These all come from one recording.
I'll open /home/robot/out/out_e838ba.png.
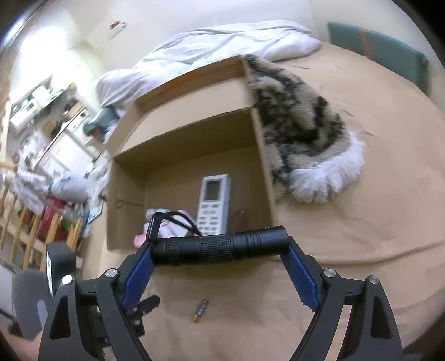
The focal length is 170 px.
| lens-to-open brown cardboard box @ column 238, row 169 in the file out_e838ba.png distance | 30 centimetres. |
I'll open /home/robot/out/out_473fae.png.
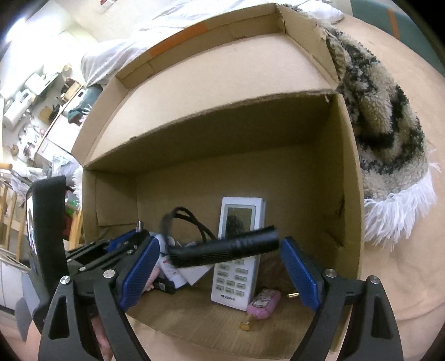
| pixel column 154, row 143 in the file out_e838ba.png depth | 26 centimetres. |
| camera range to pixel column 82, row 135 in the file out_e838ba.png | 197 centimetres. |
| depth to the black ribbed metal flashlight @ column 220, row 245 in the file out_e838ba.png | 10 centimetres. |
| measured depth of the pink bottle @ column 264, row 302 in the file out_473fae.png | 14 centimetres. |
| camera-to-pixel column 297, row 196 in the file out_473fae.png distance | 17 centimetres. |
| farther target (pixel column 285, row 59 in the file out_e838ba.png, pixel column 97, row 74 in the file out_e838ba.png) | Pixel column 97, row 74 in the file out_e838ba.png. |
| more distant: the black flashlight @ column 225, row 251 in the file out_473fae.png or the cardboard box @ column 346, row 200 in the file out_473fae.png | The black flashlight. |
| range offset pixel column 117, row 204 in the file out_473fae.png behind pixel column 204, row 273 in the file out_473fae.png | 4 centimetres. |
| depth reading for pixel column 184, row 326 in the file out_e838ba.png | 21 centimetres. |
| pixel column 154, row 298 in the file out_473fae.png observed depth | 18 centimetres. |
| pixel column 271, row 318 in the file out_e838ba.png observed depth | 18 centimetres. |
